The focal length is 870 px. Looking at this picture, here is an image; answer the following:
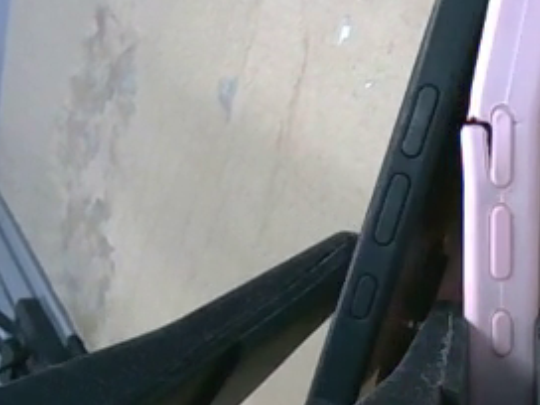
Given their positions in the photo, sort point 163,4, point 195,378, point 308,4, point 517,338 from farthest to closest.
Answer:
point 163,4
point 308,4
point 195,378
point 517,338

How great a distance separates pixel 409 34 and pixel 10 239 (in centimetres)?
44.1

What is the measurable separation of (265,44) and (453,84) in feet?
0.651

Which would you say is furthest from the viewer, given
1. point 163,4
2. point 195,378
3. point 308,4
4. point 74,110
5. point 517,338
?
point 74,110

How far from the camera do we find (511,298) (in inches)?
4.85

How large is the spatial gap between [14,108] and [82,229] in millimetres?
162

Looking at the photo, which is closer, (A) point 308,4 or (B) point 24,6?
(A) point 308,4

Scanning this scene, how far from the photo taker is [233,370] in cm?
15.6

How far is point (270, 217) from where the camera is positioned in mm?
321

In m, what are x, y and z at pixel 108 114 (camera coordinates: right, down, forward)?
(-0.077, -0.044, 0.473)

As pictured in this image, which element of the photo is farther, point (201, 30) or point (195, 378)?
point (201, 30)

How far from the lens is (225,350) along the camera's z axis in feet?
0.484

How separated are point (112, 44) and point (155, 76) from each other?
0.207 feet

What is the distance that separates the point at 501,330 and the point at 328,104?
172 mm

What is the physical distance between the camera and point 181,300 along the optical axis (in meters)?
0.392

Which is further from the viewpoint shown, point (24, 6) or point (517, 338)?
point (24, 6)

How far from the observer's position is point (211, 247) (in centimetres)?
36.5

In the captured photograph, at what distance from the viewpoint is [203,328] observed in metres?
0.147

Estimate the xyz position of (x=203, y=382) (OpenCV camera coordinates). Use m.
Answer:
(-0.010, 0.030, 0.150)

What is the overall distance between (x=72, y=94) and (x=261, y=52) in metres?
0.223

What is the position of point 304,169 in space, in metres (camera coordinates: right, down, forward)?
(0.013, -0.011, 0.300)

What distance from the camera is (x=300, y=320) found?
0.541ft

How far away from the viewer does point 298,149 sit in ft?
0.998
